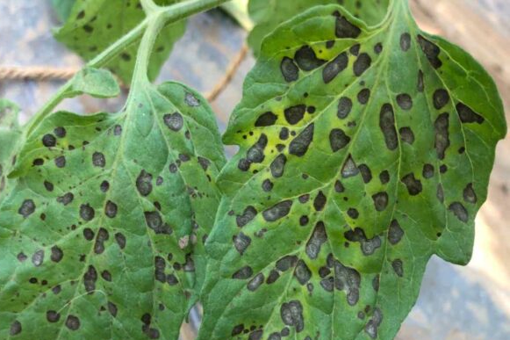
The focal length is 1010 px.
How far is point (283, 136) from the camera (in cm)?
23.9
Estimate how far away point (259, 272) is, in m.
0.241
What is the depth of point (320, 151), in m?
0.239
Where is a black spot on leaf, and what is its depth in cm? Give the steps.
Location: (388, 126)
Edge pixels: (384, 104), (392, 149)
Size in pixels = √((392 - 384)² + (149 - 104)²) = 46 px
Real size ≈ 1.1 cm
Depth = focal length × real size / size in pixels = 1010 × 1.1 / 46 = 24.2 cm
